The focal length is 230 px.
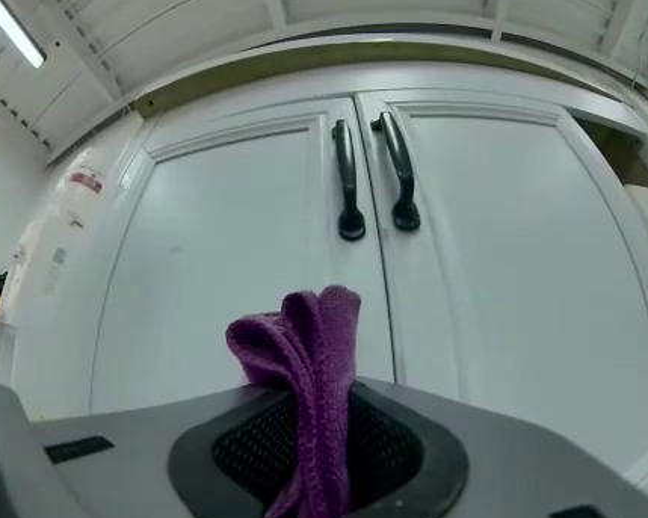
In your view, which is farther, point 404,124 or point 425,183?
point 404,124

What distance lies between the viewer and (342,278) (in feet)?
0.452

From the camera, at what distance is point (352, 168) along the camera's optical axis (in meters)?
0.146

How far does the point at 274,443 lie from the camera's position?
7.1cm

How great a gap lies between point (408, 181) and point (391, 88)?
0.562ft

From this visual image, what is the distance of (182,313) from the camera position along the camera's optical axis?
14.6 centimetres

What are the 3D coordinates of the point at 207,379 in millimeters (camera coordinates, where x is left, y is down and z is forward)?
(73, 75, 124)

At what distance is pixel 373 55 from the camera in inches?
9.79

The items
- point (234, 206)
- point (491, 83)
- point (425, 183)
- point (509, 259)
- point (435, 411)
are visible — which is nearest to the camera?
point (435, 411)

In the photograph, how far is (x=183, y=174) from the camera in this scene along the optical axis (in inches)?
8.28

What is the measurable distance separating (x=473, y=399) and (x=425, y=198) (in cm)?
13.1

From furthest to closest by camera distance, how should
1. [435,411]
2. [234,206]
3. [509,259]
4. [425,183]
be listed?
[234,206] → [425,183] → [509,259] → [435,411]

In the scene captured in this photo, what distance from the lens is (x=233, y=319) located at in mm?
139

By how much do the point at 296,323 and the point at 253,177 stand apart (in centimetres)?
14.6

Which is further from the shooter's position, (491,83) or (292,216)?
(491,83)

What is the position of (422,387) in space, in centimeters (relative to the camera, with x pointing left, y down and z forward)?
(-5.2, 6.8, 10.6)

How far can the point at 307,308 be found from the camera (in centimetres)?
9.6

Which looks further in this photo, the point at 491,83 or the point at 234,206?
the point at 491,83

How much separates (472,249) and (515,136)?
0.157m

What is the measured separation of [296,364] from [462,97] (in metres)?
0.298

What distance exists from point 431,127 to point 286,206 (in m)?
0.155

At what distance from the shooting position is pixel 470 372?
0.344 feet

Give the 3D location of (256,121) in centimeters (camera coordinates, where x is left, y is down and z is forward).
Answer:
(7.3, -14.9, 22.2)
